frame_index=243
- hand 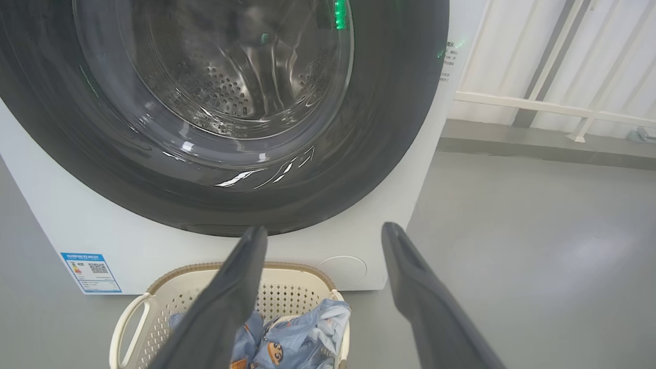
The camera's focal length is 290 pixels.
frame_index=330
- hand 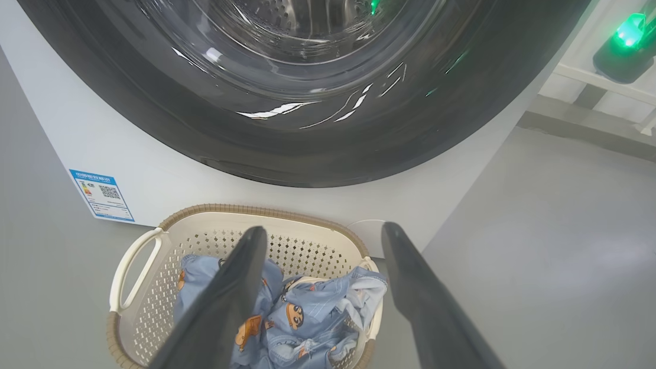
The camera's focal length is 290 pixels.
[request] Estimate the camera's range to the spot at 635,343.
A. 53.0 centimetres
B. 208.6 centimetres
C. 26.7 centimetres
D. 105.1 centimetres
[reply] A
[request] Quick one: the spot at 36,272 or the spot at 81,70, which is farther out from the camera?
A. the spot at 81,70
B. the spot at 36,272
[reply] B
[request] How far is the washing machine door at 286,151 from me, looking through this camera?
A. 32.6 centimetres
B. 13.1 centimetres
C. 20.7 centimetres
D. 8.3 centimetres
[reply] A
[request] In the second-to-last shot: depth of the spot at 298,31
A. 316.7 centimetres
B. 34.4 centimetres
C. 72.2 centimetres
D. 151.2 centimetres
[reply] B
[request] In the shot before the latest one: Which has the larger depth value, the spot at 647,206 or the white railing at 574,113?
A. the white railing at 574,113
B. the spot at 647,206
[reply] A
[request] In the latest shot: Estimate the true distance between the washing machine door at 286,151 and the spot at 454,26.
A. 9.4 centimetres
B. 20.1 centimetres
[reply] B
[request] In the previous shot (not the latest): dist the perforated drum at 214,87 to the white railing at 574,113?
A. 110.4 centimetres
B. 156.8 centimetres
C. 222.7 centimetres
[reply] B
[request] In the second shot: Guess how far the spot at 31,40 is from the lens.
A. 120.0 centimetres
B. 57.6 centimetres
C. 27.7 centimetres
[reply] C
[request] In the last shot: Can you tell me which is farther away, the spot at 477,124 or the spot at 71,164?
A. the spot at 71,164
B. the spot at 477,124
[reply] A
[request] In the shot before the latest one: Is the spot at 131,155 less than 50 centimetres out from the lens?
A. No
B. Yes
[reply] B
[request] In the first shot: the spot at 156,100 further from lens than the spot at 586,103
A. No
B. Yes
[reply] A
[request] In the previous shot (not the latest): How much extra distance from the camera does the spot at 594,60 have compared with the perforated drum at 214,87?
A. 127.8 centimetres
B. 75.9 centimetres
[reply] B
